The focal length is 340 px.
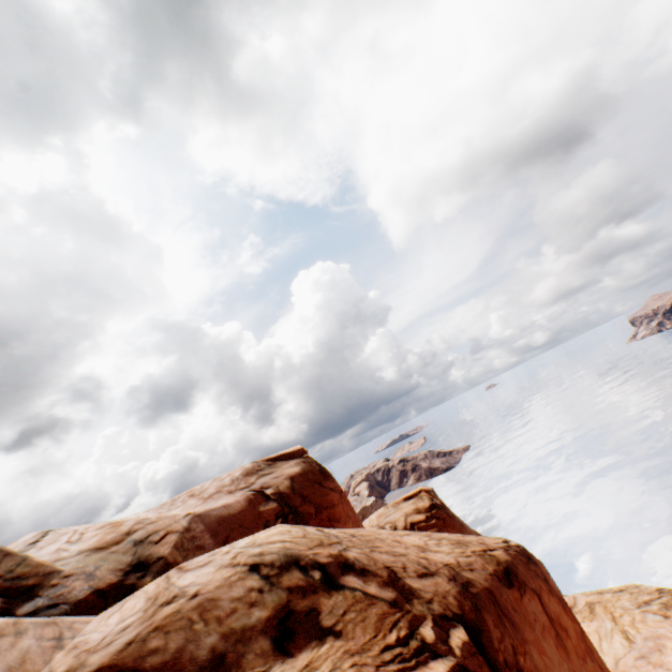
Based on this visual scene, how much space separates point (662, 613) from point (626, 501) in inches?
1980

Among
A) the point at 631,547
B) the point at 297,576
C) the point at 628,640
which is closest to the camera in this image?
the point at 297,576

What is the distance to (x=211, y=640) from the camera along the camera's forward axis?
5.60 meters

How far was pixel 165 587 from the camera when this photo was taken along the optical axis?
6871mm

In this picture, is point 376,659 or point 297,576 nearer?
point 376,659

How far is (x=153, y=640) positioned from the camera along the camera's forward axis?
18.0 feet

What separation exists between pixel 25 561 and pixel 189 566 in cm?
437

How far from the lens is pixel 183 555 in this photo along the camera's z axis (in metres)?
9.98

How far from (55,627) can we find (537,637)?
1039cm

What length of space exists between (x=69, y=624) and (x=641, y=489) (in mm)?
71575

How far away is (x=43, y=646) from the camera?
575 centimetres

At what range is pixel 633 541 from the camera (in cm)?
4278

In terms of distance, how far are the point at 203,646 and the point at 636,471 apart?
253 ft

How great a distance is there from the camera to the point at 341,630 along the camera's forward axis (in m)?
6.06

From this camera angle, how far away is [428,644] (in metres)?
6.03

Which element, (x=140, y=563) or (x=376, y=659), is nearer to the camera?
(x=376, y=659)

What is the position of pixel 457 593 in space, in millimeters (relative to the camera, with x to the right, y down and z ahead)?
(2758, 5896, 7843)

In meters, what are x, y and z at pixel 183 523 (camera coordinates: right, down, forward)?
(-5.01, 6.20, 11.26)

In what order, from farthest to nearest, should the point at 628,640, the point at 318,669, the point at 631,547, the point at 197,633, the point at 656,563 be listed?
the point at 631,547, the point at 656,563, the point at 628,640, the point at 197,633, the point at 318,669

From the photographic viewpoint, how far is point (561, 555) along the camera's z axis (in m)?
47.1

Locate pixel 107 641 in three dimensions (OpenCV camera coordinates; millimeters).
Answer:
(-3764, 5049, 5647)

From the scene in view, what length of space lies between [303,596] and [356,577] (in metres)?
1.38

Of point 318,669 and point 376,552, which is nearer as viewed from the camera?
point 318,669
